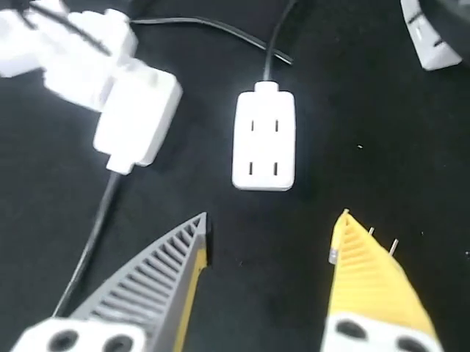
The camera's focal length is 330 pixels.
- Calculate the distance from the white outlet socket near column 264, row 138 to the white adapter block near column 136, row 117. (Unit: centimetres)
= 6.5
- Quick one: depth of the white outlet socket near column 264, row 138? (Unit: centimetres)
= 16.3
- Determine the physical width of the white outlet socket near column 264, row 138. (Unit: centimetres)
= 3.0
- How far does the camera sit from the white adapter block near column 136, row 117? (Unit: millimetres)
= 167
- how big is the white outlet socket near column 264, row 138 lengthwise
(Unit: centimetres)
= 5.7
